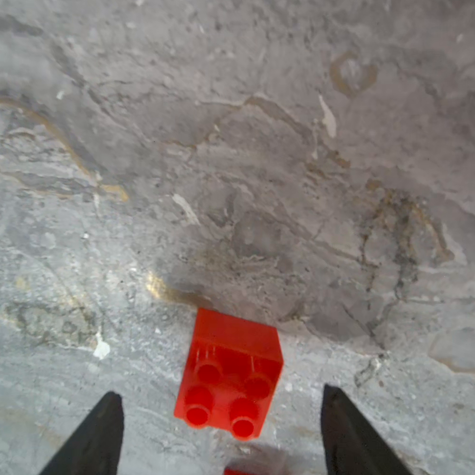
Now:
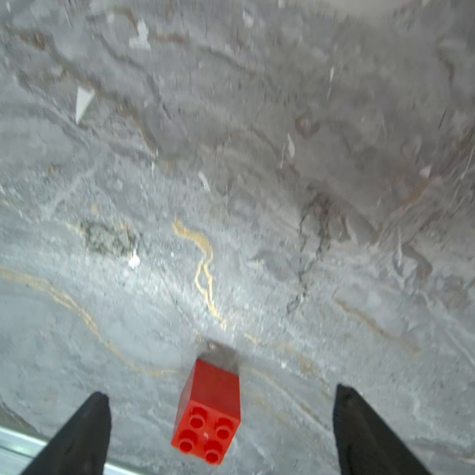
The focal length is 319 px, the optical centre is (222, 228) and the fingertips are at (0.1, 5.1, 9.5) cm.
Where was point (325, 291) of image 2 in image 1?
[416, 347]
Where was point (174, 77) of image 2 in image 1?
[97, 35]
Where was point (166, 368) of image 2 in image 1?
out of view
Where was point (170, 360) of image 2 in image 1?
out of view
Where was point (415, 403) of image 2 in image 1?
out of view
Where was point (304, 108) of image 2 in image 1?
[344, 40]
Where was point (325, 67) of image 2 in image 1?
out of view
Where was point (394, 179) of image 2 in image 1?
out of view
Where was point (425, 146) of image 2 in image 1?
out of view
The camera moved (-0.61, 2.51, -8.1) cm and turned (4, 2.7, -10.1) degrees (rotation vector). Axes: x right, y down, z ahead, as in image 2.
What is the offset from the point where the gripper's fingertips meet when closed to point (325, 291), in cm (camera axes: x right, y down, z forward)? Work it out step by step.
Same point in image 1: (416, 347)
Lens distortion: small
Corrected for the turn = (416, 347) rotated by (-4, -2.7, 10.1) degrees = (376, 401)
Shift in y = 401 - 291 = 110 px
Pixels from centre = 401 - 228 = 173 px
Depth = (focal length * move down - pixels from centre * move ahead) / shift = (319 * 2.51 - 173 * (-8.1)) / 110 = (800.69 - (-1401.3)) / 110 = 2201.99 / 110 = 20.0 cm
Right of the camera ~ 6.5 cm
Down from the camera ~ 3.7 cm
From the fingertips = (right, down, depth) - fingertips = (6.5, 3.7, 20.0) - (0.1, 5.1, 9.5) = (6.4, -1.4, 10.5) cm
Is that point where the fingertips would close? no
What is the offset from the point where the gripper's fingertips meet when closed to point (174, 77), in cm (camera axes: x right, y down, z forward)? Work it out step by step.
Same point in image 1: (97, 35)
Lens distortion: small
Corrected for the turn = (97, 35) rotated by (-4, -2.7, 10.1) degrees = (118, 42)
Shift in x = 118 - 174 = -56 px
Pixels from centre = 118 - 222 = -104 px
Depth = (focal length * move right - pixels from centre * move ahead) / shift = (319 * (-0.61) - (-104) * (-8.1)) / (-56) = (-194.59 - 842.4) / (-56) = -1036.99 / (-56) = 18.5 cm
Right of the camera ~ -2.8 cm
Down from the camera ~ -8.2 cm
From the fingertips = (right, down, depth) - fingertips = (-2.8, -8.2, 18.5) - (0.1, 5.1, 9.5) = (-2.9, -13.3, 9.0) cm
Is that point where the fingertips would close? no
